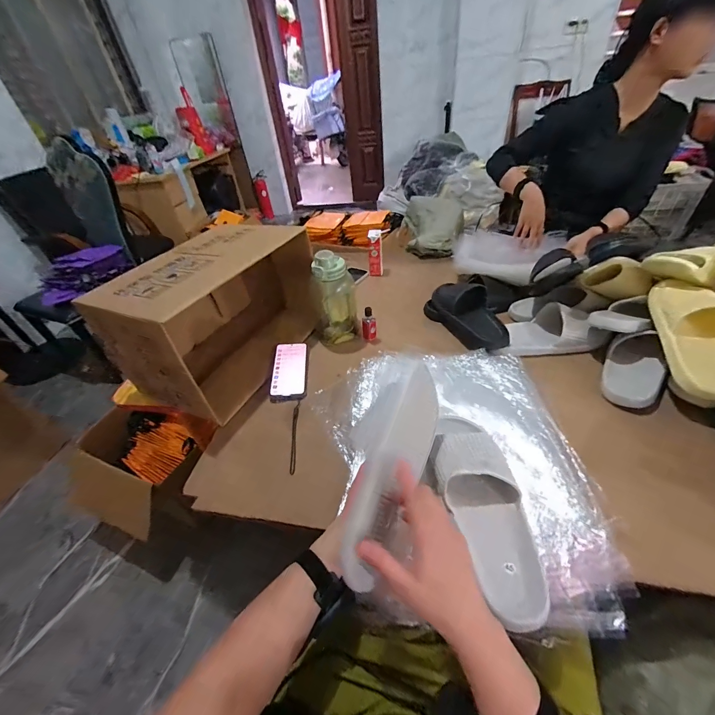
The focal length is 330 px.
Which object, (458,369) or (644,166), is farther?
(644,166)

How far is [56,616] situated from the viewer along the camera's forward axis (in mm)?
1058

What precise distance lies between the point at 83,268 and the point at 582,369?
6.752ft

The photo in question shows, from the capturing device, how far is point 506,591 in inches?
15.59

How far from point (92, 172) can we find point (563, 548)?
89.52 inches

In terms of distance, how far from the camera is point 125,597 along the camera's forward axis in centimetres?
113.0

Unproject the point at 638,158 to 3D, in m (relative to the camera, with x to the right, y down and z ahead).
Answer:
(0.969, -0.686, 1.124)

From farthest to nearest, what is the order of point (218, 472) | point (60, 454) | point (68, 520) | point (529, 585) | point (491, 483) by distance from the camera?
1. point (60, 454)
2. point (68, 520)
3. point (218, 472)
4. point (491, 483)
5. point (529, 585)

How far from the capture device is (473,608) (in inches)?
12.84

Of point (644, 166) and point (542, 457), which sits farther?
point (644, 166)

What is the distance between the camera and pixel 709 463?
20.31 inches

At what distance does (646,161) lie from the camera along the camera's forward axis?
1.113 m

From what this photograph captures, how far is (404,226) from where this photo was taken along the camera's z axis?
163.3cm

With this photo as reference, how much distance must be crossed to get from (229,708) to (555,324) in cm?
83.7

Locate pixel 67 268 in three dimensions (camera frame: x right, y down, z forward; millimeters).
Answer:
(-1410, -432, 1582)

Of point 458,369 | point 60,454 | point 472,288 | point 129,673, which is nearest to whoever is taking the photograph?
point 458,369

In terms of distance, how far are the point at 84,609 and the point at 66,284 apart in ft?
4.605

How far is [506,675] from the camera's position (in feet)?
0.968

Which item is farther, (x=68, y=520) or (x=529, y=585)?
(x=68, y=520)

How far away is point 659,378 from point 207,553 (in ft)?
4.243

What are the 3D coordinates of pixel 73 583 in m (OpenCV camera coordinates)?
(-0.964, 0.766, 1.105)

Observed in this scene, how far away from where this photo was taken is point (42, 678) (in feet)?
3.288

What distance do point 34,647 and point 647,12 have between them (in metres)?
2.670
